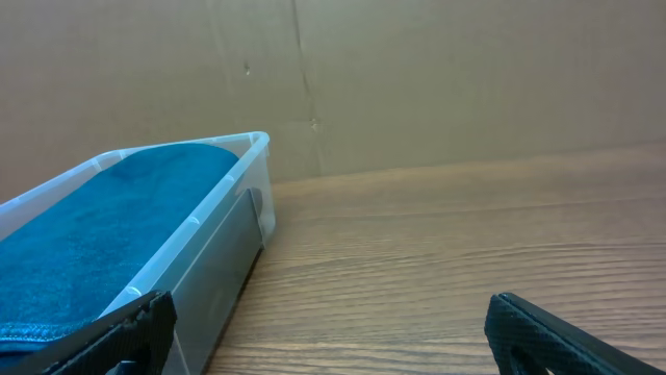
Operator: From the wrist camera, does the jeans near [94, 225] show up left or right of the gripper?
Robot: left
Operator: How far past the fingertips, in the pointing direction, is the jeans near [94, 225] in cm?
Robot: 19.6
